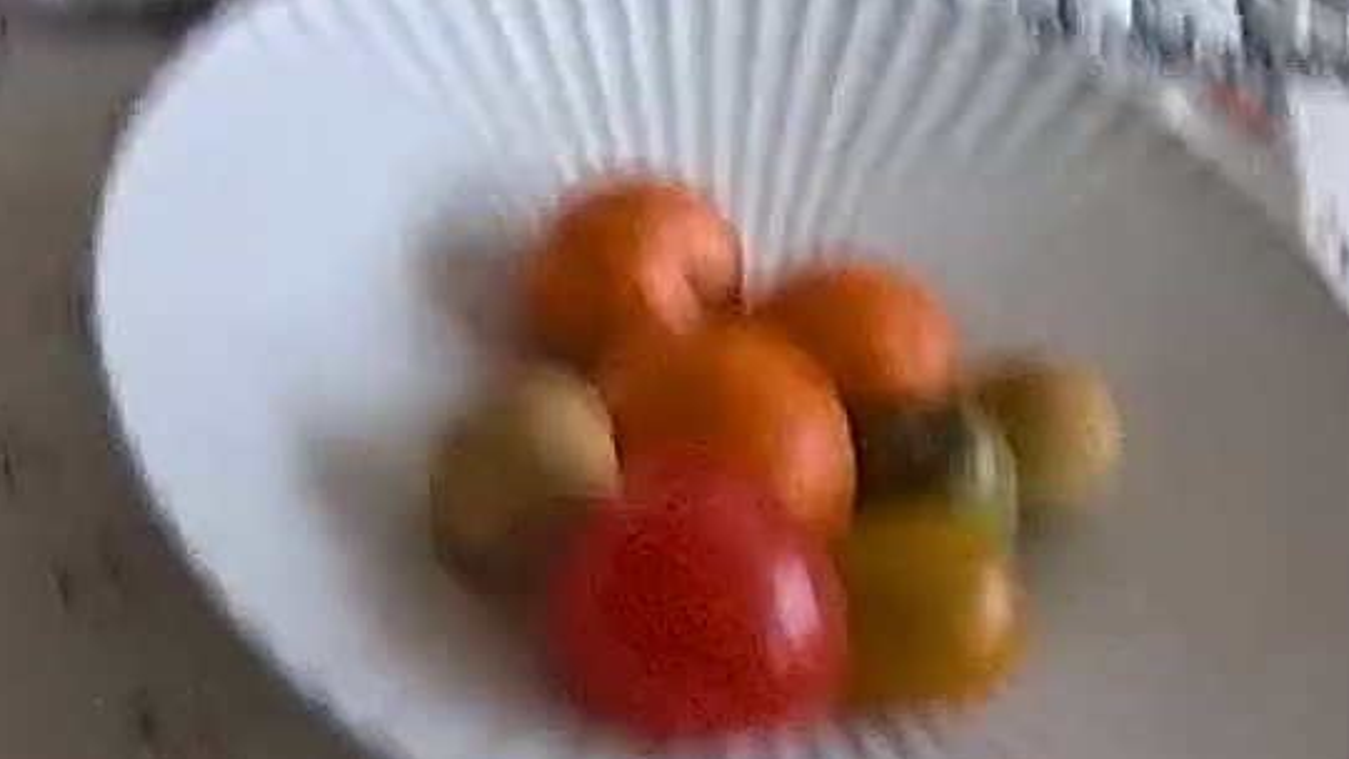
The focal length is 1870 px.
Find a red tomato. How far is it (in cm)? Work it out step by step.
Position in the image: (700, 617)
Opposite edges: (553, 600), (840, 600)
Size in pixels = 840 - 553 = 287 px
Physical size ≈ 3.6 cm
Depth = focal length * physical size / size in pixels = 1870 * 3.6 / 287 = 23.5 cm
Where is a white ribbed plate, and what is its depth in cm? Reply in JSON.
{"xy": [338, 178], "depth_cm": 28.7}
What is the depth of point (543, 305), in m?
0.289
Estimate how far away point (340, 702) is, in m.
0.207
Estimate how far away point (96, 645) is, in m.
0.250
